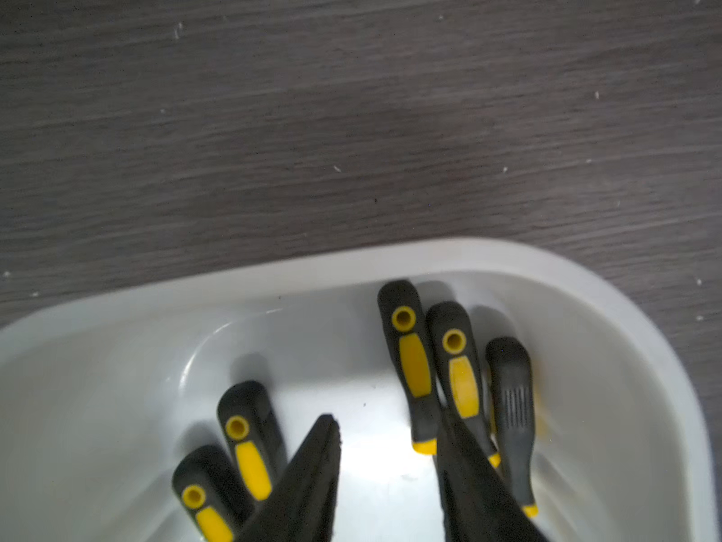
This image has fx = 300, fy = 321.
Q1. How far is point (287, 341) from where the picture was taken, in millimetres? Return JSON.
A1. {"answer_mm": 117}

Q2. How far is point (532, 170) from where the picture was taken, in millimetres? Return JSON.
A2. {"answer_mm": 109}

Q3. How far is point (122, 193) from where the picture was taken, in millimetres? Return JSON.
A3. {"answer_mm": 119}

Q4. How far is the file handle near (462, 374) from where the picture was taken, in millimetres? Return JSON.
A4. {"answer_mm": 104}

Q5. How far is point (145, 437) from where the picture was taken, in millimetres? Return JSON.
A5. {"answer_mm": 113}

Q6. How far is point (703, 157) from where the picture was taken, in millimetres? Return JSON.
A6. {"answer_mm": 104}

